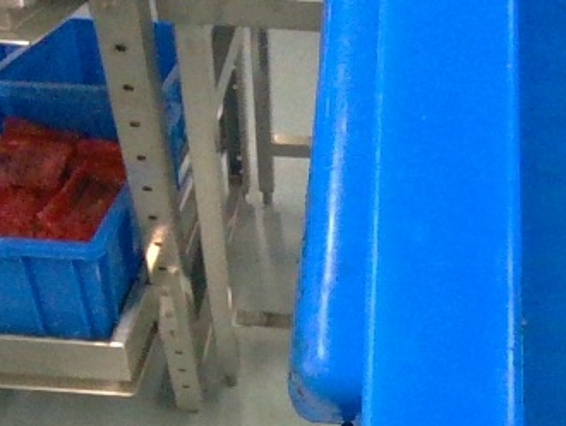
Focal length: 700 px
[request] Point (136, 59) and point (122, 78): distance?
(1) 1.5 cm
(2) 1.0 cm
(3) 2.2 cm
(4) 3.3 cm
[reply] (4) 3.3 cm
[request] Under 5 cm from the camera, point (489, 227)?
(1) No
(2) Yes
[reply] (1) No
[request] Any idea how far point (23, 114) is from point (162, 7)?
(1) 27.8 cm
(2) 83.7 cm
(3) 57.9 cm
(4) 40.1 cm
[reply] (3) 57.9 cm
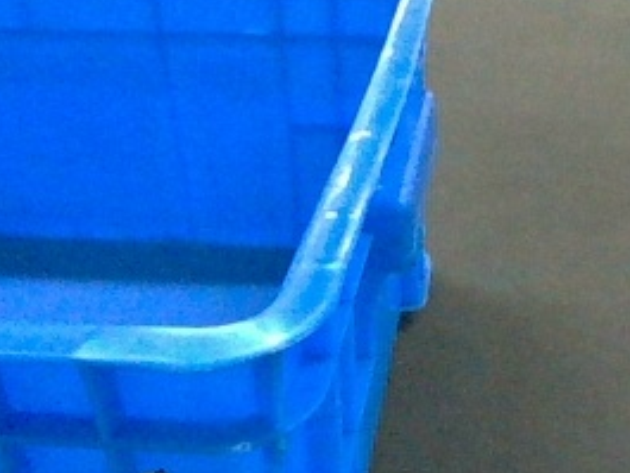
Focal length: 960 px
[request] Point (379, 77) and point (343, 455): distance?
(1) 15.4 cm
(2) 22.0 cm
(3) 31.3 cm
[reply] (1) 15.4 cm
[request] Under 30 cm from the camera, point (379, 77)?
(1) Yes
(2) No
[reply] (2) No
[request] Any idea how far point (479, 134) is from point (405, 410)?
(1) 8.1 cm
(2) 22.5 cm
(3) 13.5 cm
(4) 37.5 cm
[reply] (4) 37.5 cm
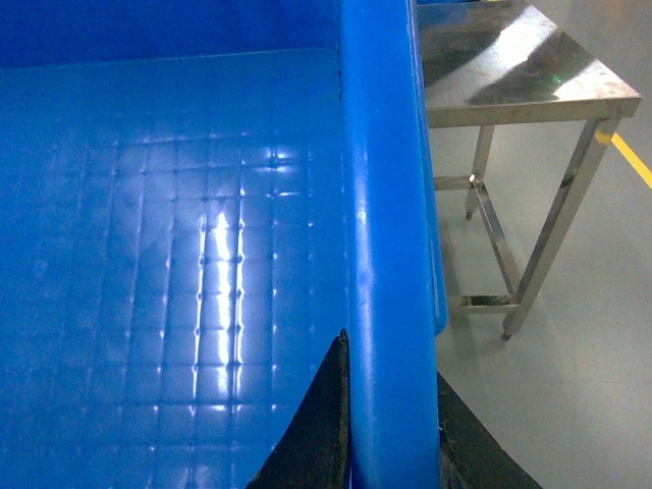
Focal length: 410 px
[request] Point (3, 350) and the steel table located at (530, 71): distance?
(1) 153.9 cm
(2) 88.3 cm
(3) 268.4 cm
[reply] (2) 88.3 cm
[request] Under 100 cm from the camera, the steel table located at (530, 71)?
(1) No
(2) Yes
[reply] (2) Yes
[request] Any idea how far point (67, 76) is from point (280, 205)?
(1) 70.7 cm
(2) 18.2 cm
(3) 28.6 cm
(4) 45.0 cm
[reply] (2) 18.2 cm
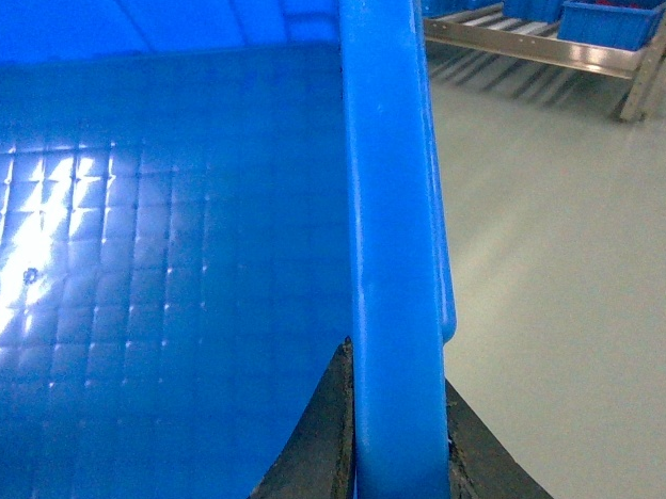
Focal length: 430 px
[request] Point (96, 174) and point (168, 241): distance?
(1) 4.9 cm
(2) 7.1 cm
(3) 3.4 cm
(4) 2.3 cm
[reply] (2) 7.1 cm
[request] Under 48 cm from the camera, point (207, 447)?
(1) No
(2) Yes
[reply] (2) Yes
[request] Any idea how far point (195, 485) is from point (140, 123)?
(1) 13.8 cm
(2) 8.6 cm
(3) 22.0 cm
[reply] (3) 22.0 cm
